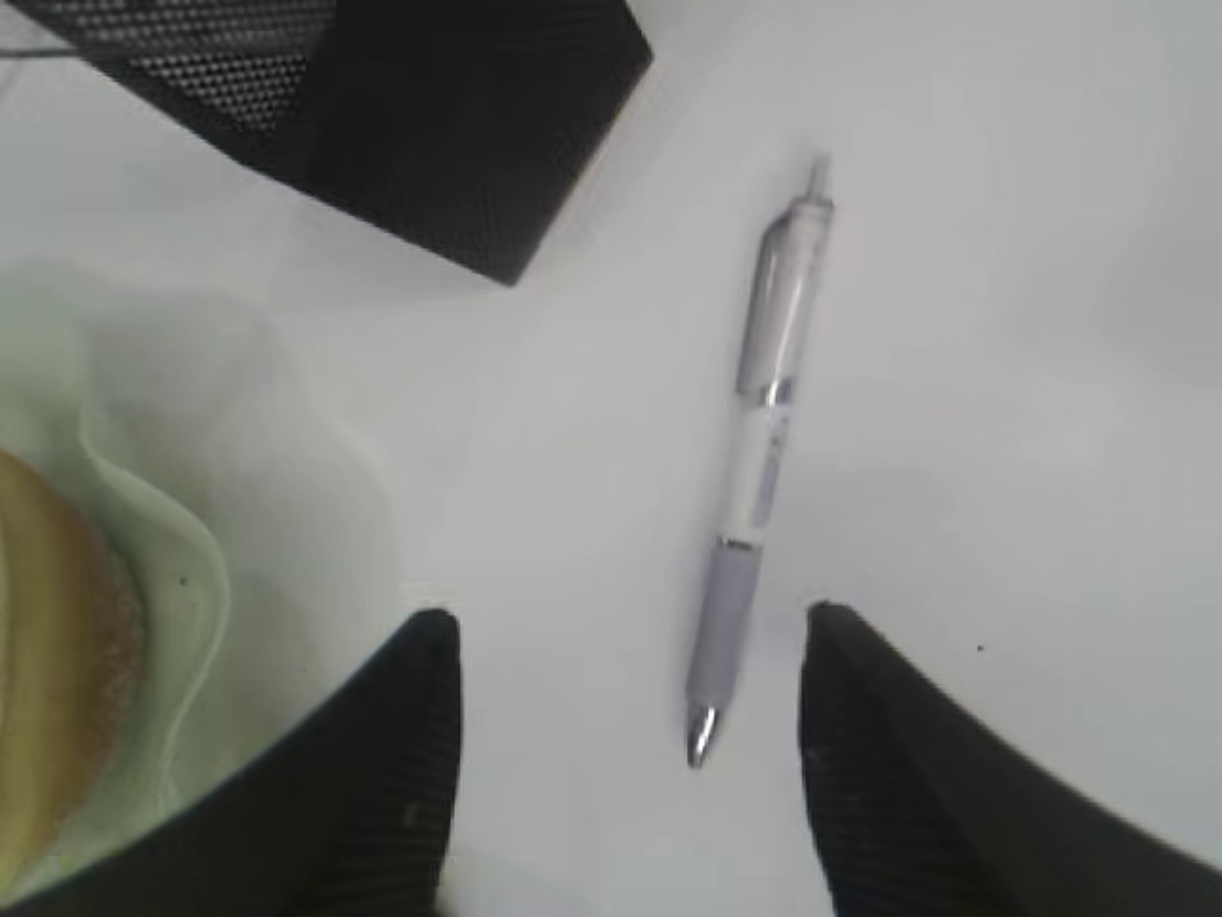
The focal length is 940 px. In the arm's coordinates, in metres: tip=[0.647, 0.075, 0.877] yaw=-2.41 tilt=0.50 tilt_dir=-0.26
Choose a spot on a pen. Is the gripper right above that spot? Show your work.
Pen: pixel (755, 459)
Where the gripper would land: (753, 583)
Offset right in the image ≈ 0.001 m
Offset up in the image ≈ 0.029 m
Image right, in the arm's axes = (cos(yaw), sin(yaw)) = (cos(-2.41), sin(-2.41)) = (-0.744, -0.668)
Image up, in the arm's axes = (-sin(yaw), cos(yaw)) = (0.668, -0.744)
Move = offset right * image right + offset up * image up = 0.001 * (-0.744, -0.668) + 0.029 * (0.668, -0.744) = (0.019, -0.022) m
Target = tip + move = (0.647, 0.075) + (0.019, -0.022) = (0.666, 0.053) m
Distance to move = sqrt(0.019^2 + (-0.022)^2) = 0.029 m
Lined up (within 0.02 m)? 0.029 >= 0.02, so no
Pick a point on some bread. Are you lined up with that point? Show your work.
Bread: pixel (58, 686)
Where the gripper would land: (753, 583)
Offset right in the image ≈ -0.163 m
Offset up in the image ≈ -0.027 m
Image right, in the arm's axes = (cos(yaw), sin(yaw)) = (cos(-2.41), sin(-2.41)) = (-0.744, -0.668)
Image up, in the arm's axes = (-sin(yaw), cos(yaw)) = (0.668, -0.744)
Move = offset right * image right + offset up * image up = -0.163 * (-0.744, -0.668) + (-0.027) * (0.668, -0.744) = (0.103, 0.129) m
Target = tip + move = (0.647, 0.075) + (0.103, 0.129) = (0.750, 0.204) m
Distance to move = sqrt(0.103^2 + 0.129^2) = 0.165 m
Lined up (within 0.02 m)? 0.165 >= 0.02, so no
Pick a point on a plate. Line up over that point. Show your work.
Plate: pixel (287, 518)
Where the gripper would land: (753, 583)
Offset right in the image ≈ -0.132 m
Offset up in the image ≈ 0.011 m
Image right, in the arm's axes = (cos(yaw), sin(yaw)) = (cos(-2.41), sin(-2.41)) = (-0.744, -0.668)
Image up, in the arm's axes = (-sin(yaw), cos(yaw)) = (0.668, -0.744)
Move = offset right * image right + offset up * image up = -0.132 * (-0.744, -0.668) + 0.011 * (0.668, -0.744) = (0.106, 0.080) m
Target = tip + move = (0.647, 0.075) + (0.106, 0.080) = (0.753, 0.155) m
Distance to move = sqrt(0.106^2 + 0.080^2) = 0.133 m
Lined up before the move (within 0.02 m)? 0.133 >= 0.02, so no
